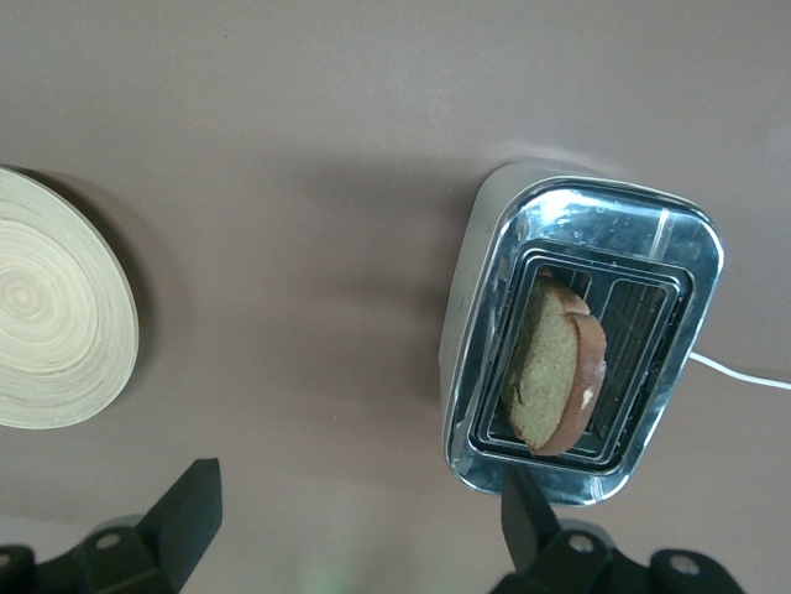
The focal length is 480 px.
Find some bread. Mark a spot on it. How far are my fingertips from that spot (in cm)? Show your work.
Where the fingertips would meet: pixel (367, 473), depth ≈ 16.4 cm
Bread: pixel (556, 368), depth ≈ 30.5 cm
Ahead = object depth − fingertip depth = 30.5 − 16.4 = 14.1 cm
Right of the fingertips ≈ 11.2 cm
Down from the fingertips ≈ -1.6 cm
Straight-line distance = √(ahead² + right² + down²) = √(14.1² + 11.2² + (-1.6)²) = 18.1 cm
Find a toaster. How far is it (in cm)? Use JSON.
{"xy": [633, 248], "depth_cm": 30.6}
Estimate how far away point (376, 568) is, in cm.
65.1
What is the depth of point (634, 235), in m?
0.30
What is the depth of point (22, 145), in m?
0.49
